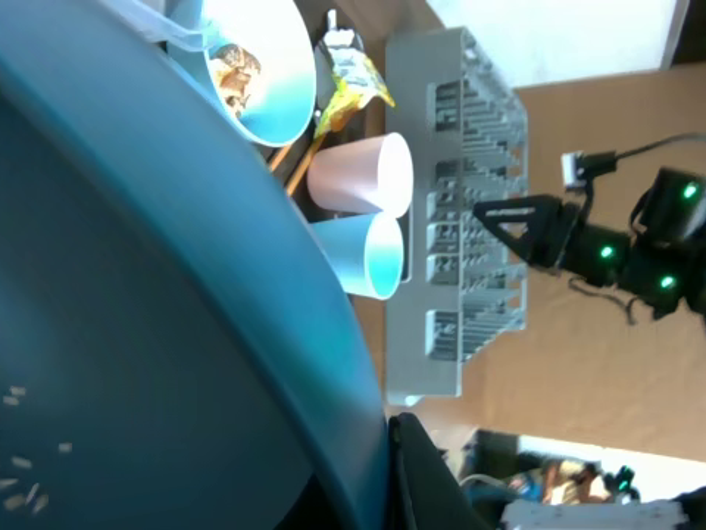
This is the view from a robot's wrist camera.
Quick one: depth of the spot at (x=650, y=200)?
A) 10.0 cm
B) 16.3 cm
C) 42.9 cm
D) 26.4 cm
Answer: C)
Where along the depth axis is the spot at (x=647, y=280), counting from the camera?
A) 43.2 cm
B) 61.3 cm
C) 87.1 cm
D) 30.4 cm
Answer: A)
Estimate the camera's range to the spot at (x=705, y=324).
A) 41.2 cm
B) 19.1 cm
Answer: A)
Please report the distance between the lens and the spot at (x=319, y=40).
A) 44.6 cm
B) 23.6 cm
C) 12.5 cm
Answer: A)
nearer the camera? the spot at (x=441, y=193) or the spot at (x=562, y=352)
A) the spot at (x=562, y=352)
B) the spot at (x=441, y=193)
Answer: B)
